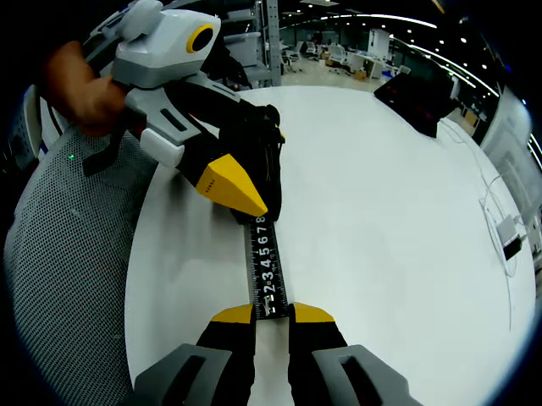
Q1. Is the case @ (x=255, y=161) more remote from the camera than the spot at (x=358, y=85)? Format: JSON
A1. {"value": false}

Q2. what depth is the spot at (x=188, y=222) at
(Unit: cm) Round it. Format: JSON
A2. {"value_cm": 17}

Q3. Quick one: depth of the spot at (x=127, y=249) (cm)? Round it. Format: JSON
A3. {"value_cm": 17}

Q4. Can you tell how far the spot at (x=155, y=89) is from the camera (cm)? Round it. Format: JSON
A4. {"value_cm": 9}

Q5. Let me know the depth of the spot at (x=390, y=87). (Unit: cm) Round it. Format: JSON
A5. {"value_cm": 34}

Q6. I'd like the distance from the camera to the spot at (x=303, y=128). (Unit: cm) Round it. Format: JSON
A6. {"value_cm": 27}

